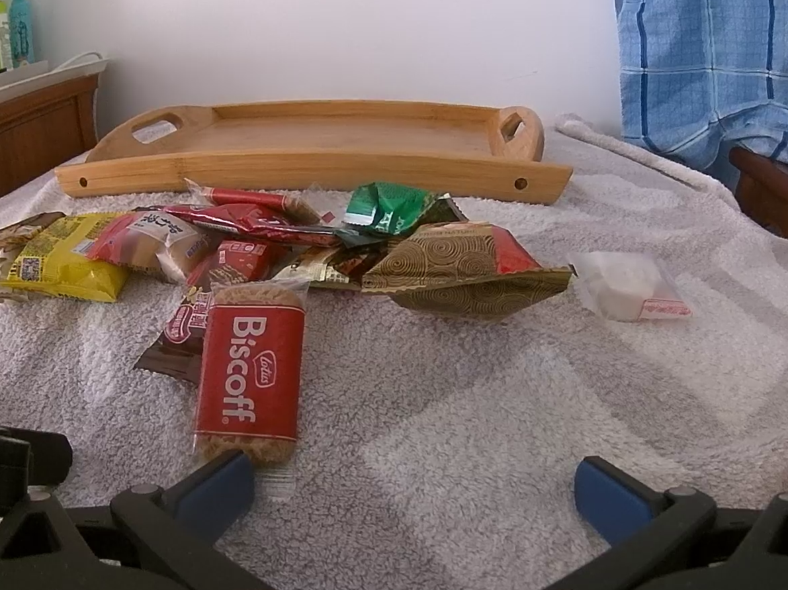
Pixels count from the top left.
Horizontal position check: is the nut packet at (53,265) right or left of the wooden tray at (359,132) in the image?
left
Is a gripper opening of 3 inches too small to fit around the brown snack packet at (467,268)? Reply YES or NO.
NO
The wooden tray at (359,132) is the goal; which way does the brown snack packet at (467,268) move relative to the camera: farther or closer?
farther
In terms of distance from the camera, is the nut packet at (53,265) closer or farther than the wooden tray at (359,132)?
closer
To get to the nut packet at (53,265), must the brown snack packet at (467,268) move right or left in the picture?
left
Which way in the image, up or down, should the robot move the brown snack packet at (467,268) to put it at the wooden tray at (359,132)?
up
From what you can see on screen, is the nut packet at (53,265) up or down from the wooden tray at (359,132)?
down
